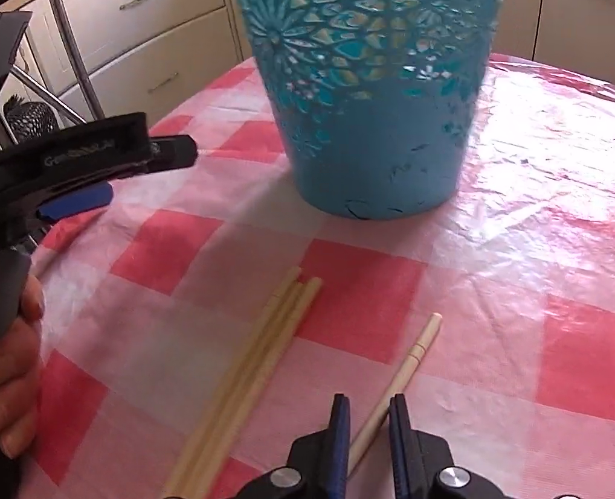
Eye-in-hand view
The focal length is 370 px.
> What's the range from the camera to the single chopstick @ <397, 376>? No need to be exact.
around 13 cm
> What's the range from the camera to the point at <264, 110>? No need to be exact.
around 30 cm
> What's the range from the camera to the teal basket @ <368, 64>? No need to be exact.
around 13 cm
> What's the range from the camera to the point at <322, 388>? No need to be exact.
around 13 cm
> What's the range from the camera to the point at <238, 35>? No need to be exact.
around 134 cm
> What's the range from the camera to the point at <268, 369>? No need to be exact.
around 14 cm
